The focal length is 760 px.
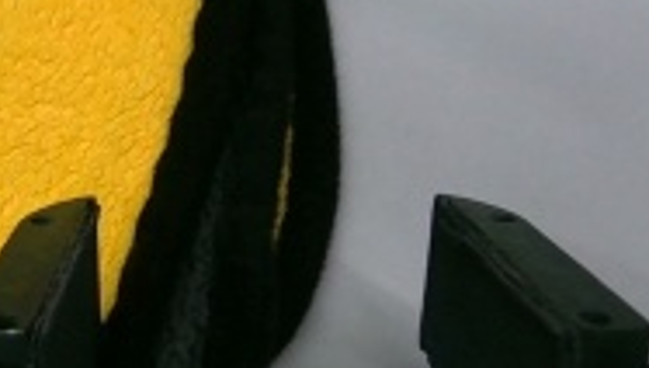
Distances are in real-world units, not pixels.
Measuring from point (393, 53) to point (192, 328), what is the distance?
0.079m

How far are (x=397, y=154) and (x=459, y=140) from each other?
0.039 feet

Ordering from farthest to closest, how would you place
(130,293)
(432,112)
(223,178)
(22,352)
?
(432,112), (223,178), (130,293), (22,352)

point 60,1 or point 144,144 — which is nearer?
point 144,144

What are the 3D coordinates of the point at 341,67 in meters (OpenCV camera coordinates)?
(0.003, -0.023, 0.153)

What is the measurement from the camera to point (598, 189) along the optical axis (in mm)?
139

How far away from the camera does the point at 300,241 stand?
5.18 inches

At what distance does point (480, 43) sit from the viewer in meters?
0.156

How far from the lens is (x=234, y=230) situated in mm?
114

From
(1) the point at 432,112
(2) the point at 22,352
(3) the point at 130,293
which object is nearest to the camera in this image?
(2) the point at 22,352

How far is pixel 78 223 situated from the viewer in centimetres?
8.6

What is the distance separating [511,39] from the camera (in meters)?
0.157

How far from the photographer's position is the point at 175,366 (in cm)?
9.5

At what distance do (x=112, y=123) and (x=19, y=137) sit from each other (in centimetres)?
1.8

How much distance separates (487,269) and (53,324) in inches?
1.80

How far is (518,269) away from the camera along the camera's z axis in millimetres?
82

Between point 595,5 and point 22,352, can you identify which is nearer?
point 22,352

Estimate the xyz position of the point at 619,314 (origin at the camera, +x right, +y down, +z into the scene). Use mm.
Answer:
(27, 12, 74)

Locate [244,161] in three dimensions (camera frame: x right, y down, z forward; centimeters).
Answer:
(-1.4, -0.4, 12.9)

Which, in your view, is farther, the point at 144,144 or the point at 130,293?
the point at 144,144

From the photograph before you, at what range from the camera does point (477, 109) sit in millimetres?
148

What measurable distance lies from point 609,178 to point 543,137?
13 mm

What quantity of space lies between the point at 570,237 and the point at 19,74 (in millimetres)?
108
